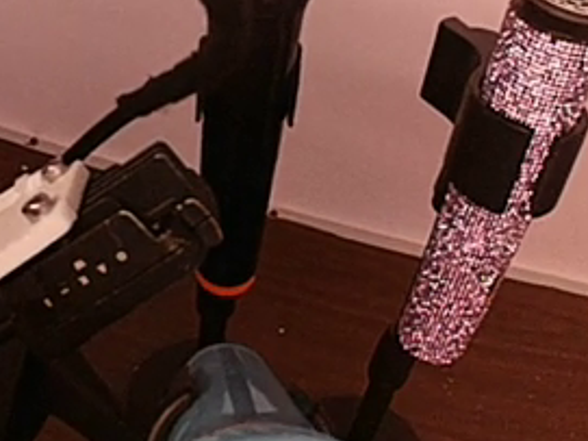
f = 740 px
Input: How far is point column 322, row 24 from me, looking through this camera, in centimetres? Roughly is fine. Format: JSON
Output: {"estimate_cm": 62}
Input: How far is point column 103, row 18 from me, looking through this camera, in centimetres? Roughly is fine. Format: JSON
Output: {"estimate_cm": 66}
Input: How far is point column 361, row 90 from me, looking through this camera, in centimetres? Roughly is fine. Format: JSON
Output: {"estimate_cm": 65}
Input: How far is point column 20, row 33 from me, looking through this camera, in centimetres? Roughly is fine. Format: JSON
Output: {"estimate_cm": 69}
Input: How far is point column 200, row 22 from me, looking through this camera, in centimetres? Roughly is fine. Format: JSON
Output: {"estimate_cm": 64}
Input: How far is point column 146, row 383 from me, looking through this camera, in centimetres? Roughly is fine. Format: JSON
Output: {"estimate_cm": 52}
